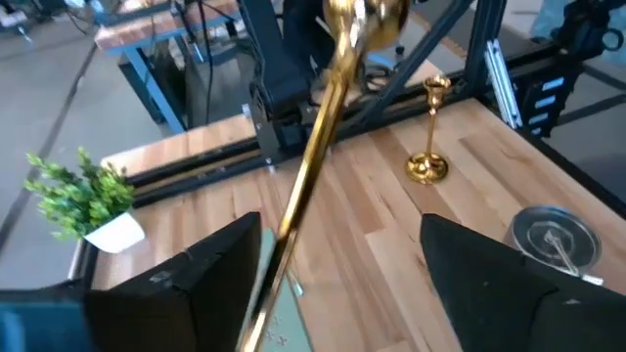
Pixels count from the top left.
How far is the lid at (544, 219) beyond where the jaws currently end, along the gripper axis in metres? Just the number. 0.200
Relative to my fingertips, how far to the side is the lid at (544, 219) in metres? right 0.230
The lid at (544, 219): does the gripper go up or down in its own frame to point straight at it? down
